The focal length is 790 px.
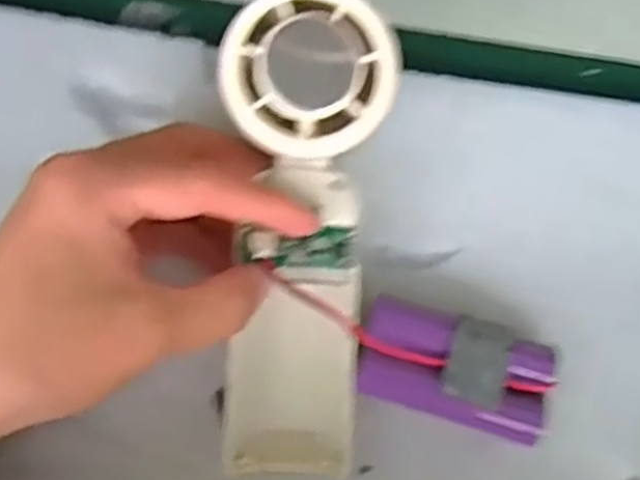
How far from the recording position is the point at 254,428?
0.929 feet

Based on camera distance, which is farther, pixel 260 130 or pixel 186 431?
pixel 186 431

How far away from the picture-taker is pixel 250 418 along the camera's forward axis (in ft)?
0.93

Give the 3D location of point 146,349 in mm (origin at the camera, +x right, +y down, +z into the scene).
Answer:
(-52, 33, 235)

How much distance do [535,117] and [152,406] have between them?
17.7cm

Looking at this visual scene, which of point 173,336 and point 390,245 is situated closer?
point 173,336

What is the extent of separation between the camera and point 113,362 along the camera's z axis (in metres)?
0.23

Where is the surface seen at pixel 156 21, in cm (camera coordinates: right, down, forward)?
(-6.8, -9.1, 32.3)

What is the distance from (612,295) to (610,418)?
1.74 inches

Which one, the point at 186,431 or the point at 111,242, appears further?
the point at 186,431

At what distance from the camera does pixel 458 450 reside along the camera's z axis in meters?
0.29

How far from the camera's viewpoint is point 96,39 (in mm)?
318

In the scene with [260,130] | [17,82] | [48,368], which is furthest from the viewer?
[17,82]

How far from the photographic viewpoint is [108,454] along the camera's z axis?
0.28 metres

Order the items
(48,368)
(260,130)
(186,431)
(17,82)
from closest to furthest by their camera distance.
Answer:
1. (48,368)
2. (260,130)
3. (186,431)
4. (17,82)

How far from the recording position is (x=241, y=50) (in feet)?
0.81

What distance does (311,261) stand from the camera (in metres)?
0.27

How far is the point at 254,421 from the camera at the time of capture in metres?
0.28

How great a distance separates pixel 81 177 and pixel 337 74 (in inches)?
3.39

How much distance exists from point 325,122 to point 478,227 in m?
0.08

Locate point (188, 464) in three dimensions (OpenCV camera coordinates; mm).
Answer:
(-46, 79, 276)

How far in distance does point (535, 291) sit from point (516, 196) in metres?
0.04

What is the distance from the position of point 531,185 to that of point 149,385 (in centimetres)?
15.9
